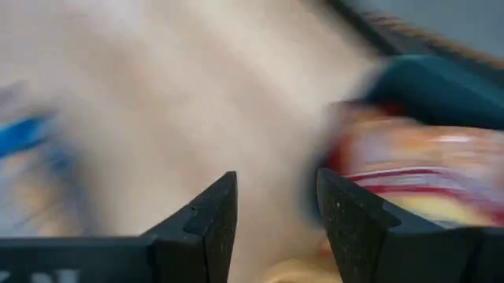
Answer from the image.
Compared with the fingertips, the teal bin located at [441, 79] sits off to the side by 124 millimeters right.
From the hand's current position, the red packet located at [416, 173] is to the right.
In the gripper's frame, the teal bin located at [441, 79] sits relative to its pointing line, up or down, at 35 millimeters up.
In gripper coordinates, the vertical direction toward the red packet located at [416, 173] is down.
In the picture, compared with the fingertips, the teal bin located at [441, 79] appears higher.
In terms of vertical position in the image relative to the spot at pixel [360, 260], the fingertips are further up.
